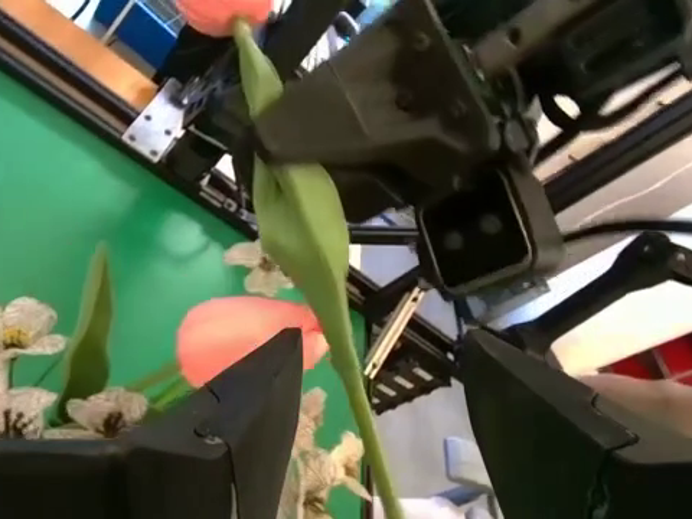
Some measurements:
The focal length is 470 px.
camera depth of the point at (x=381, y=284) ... 78.8 centimetres
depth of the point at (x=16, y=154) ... 47.0 centimetres
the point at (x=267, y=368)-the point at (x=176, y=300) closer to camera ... The point at (x=267, y=368)
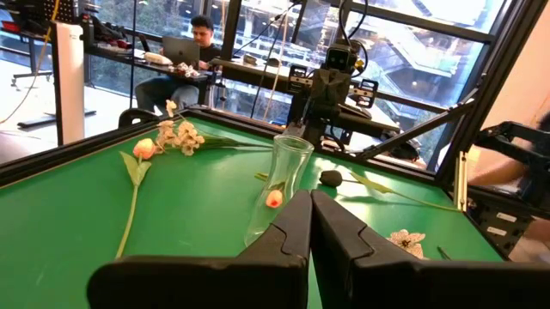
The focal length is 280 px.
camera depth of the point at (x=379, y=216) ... 51.1 centimetres
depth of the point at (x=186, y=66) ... 231.2 centimetres
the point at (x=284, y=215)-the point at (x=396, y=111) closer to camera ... The point at (x=284, y=215)
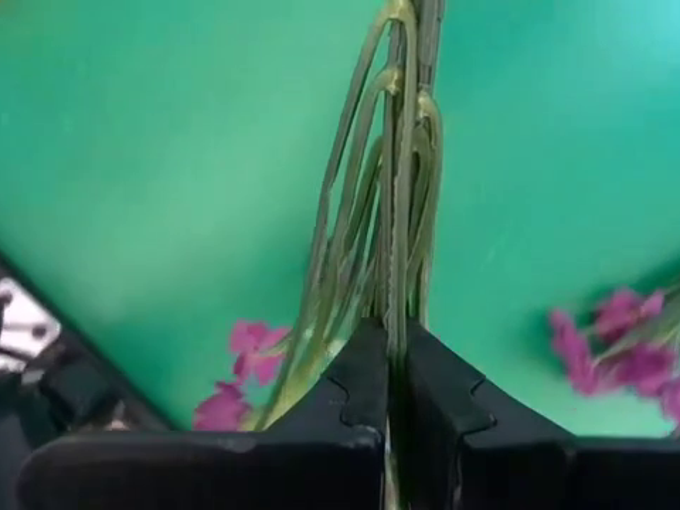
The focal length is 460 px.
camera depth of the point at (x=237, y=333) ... 33.8 centimetres
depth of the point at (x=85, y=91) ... 31.6 centimetres
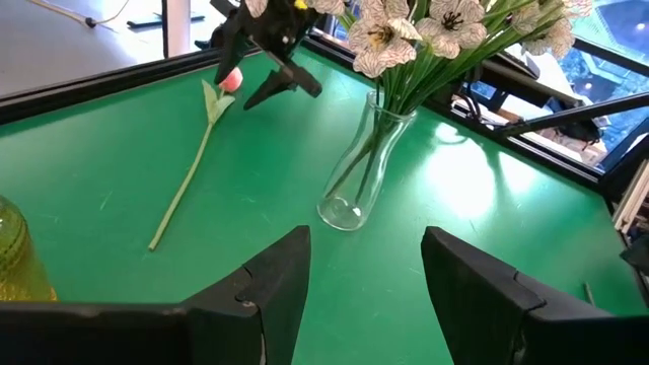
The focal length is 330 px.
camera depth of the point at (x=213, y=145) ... 40.5 centimetres
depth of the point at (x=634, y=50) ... 271.6 centimetres
